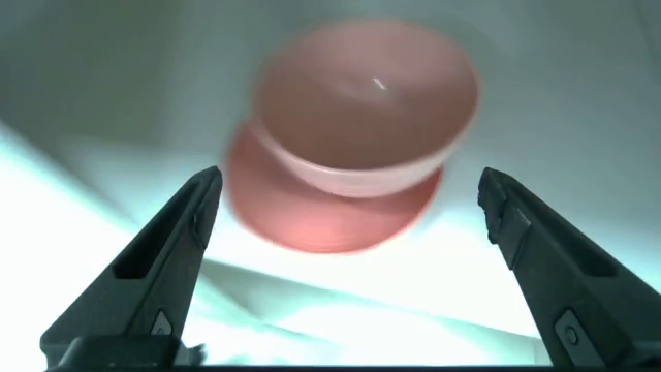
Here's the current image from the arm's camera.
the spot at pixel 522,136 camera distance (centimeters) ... 24.0
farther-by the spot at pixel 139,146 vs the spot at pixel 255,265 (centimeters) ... 6.7
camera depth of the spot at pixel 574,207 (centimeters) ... 21.1
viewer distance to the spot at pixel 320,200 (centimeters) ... 23.2
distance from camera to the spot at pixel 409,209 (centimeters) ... 21.6
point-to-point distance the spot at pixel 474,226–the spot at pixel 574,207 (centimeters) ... 6.3
